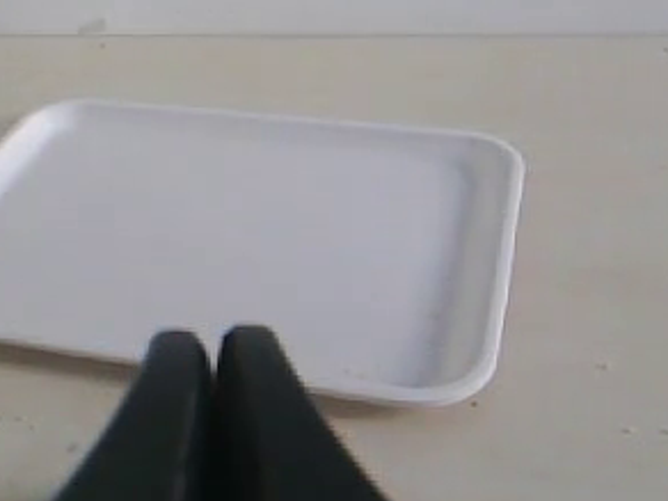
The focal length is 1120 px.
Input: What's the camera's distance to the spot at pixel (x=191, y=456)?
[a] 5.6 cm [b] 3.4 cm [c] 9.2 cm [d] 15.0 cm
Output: [c]
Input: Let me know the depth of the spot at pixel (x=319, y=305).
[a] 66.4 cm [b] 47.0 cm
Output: [b]
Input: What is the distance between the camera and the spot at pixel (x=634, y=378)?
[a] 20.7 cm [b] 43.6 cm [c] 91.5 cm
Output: [b]
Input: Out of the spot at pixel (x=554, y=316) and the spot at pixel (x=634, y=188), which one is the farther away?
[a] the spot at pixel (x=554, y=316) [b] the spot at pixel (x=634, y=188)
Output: [b]
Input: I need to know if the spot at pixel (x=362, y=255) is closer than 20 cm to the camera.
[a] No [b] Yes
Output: [a]
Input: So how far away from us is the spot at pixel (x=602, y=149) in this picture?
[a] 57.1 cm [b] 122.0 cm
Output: [a]
